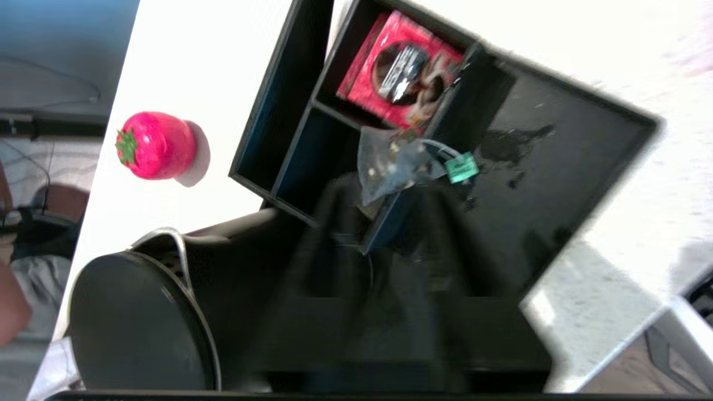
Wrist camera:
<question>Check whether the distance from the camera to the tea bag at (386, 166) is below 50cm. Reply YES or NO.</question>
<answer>YES</answer>
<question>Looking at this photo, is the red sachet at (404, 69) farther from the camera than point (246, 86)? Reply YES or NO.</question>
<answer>NO</answer>
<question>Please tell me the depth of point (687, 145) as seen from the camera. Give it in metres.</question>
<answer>0.230m</answer>
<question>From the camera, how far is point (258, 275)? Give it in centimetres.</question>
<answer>23.6cm</answer>
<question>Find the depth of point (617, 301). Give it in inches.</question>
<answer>10.3in</answer>
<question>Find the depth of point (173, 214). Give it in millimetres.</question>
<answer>448mm</answer>
